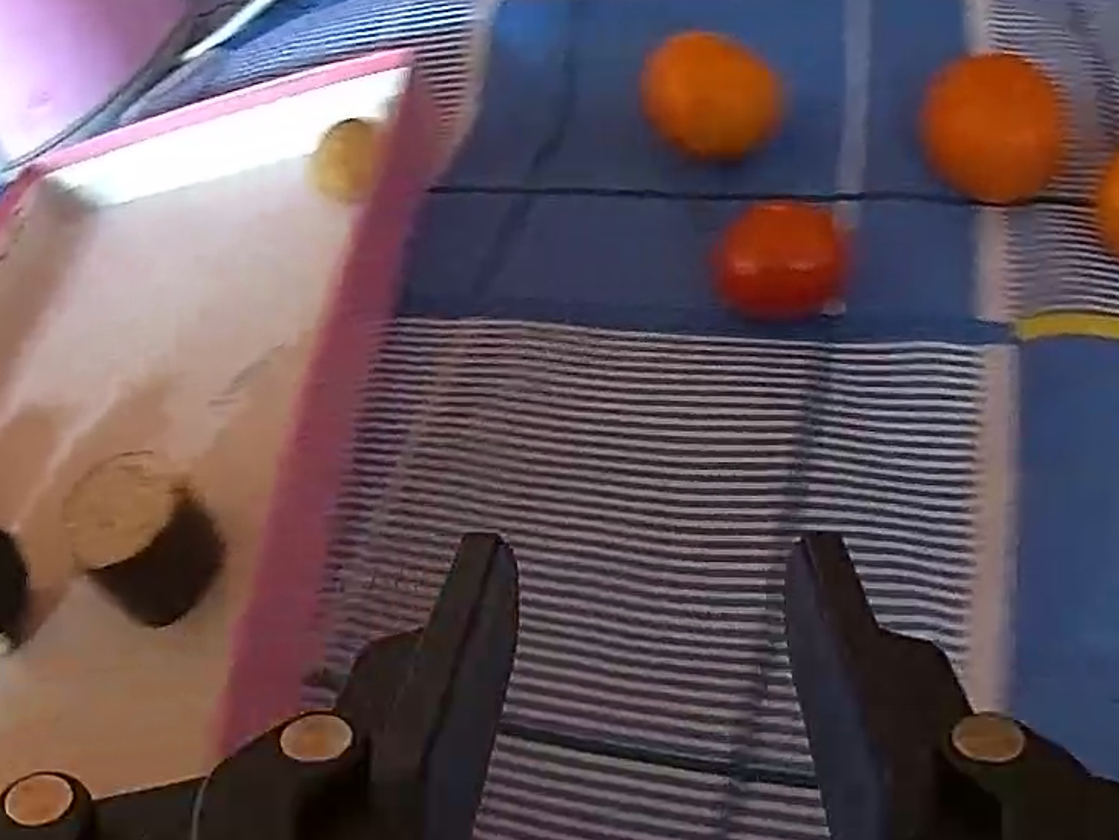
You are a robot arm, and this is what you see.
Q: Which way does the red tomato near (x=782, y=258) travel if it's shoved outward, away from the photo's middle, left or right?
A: Right.
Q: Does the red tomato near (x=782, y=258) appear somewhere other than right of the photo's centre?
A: No.
